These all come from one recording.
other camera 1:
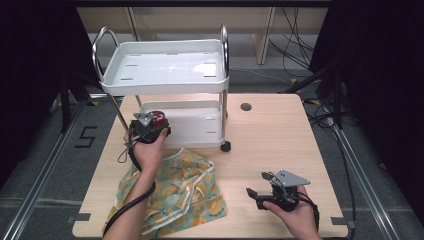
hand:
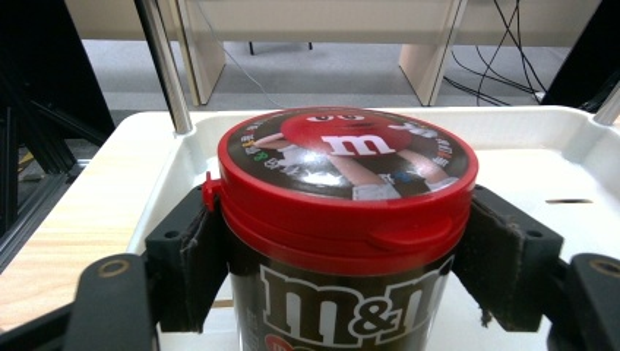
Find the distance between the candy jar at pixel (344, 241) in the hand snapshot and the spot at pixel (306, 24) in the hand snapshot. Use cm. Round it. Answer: About 148 cm
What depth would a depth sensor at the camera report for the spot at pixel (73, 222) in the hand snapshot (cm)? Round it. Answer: About 25 cm
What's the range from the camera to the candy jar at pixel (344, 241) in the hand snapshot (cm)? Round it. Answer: About 6 cm
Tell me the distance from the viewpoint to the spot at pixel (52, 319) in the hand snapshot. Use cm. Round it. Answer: About 6 cm
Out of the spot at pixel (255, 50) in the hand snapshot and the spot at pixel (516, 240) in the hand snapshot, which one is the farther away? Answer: The spot at pixel (255, 50) in the hand snapshot
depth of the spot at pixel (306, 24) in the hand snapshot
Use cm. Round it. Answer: About 138 cm
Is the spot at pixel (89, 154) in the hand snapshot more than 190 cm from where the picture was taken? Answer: No
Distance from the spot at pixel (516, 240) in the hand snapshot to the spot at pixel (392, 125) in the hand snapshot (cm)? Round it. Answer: About 4 cm
